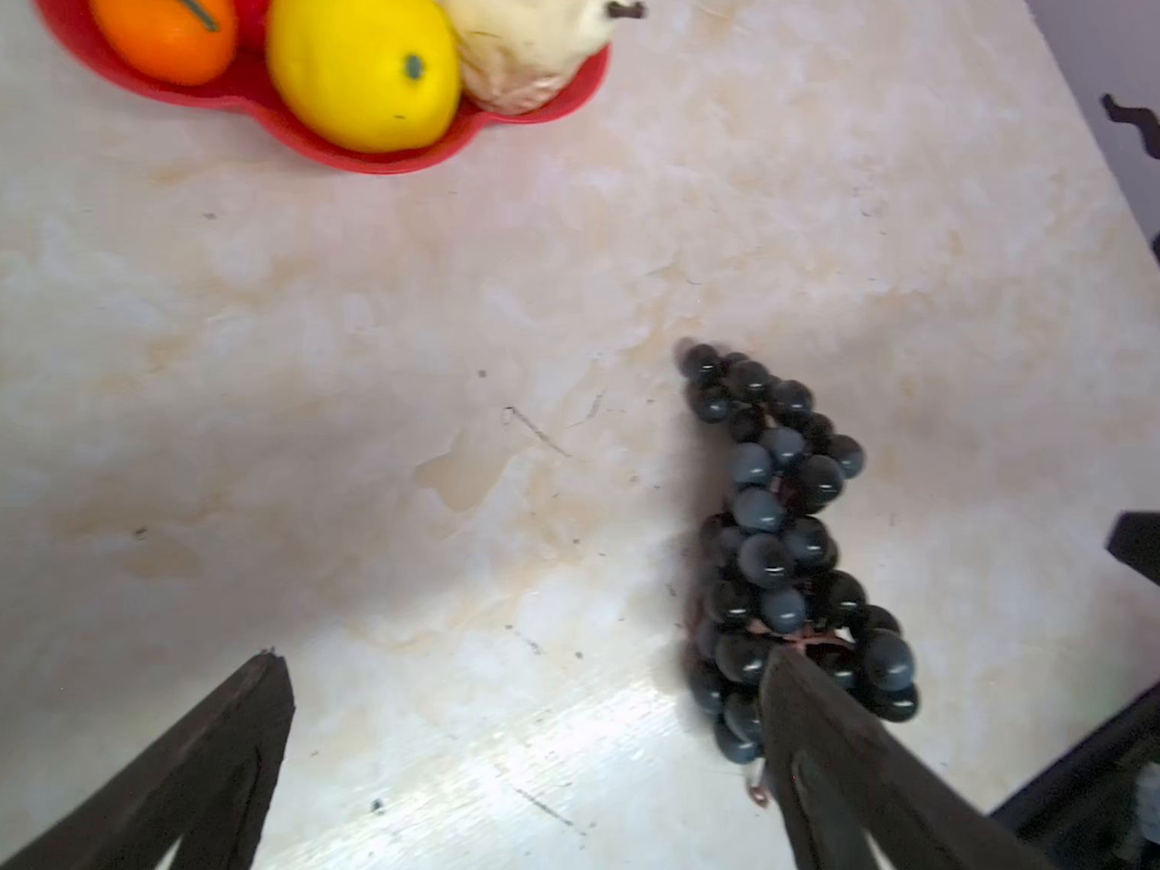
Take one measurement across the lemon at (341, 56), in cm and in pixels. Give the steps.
Physical span ≈ 6.8 cm
Edges: (266, 56), (457, 56)
Span in the image = 457 - 266 = 191 px
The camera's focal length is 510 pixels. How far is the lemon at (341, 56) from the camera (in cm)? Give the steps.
Distance from the camera = focal length × physical span / span in the image = 510 × 6.8 / 191 = 18.2 cm
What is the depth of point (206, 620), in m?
0.18
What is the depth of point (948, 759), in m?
0.25
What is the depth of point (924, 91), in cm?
36.1
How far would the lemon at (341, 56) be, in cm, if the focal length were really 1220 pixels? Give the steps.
Distance from the camera = focal length × physical span / span in the image = 1220 × 6.8 / 191 = 43.4 cm
